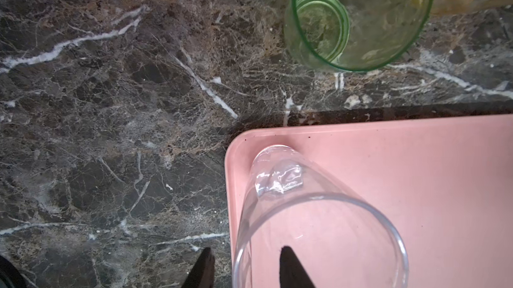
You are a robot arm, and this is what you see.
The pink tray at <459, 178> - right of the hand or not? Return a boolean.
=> True
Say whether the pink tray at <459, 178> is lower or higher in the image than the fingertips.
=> Higher
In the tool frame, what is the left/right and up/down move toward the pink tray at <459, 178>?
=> Right by 24.4 centimeters, down by 5.9 centimeters
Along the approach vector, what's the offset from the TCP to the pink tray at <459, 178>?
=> 13.1 centimeters
